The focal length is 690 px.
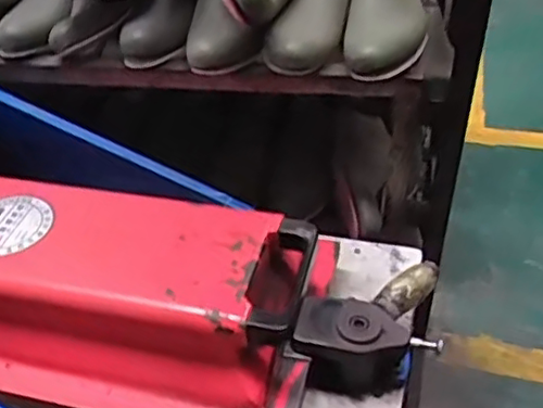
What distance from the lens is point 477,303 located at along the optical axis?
1947 millimetres

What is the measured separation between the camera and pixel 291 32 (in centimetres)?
79.8

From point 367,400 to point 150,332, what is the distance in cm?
23.4

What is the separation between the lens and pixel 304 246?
715 millimetres

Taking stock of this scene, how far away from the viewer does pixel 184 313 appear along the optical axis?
627mm

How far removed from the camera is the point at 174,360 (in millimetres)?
639

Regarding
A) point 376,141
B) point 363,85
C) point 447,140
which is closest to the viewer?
point 363,85

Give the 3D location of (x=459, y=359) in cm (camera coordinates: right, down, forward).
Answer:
(47.9, 39.8, 178.7)

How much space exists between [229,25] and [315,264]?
0.937 ft

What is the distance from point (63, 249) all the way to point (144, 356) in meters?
0.14

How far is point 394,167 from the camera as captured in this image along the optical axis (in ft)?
2.96

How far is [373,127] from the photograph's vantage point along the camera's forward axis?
109.9cm

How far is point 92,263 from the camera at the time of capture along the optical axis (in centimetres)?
67.6

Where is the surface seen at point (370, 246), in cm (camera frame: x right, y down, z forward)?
(12.5, 5.5, 88.0)

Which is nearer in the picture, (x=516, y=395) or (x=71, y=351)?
(x=71, y=351)

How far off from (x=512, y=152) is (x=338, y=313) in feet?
6.51

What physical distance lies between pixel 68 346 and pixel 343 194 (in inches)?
17.97

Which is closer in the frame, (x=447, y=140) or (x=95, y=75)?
(x=95, y=75)

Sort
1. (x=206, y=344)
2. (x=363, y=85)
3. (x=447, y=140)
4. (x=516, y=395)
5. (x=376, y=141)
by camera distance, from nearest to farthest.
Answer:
1. (x=206, y=344)
2. (x=363, y=85)
3. (x=376, y=141)
4. (x=447, y=140)
5. (x=516, y=395)

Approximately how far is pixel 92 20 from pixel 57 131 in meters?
0.15

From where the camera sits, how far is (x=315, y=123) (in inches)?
42.34

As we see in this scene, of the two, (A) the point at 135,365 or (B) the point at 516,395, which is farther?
(B) the point at 516,395

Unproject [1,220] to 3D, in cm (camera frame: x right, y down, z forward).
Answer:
(-29.3, 1.8, 72.6)
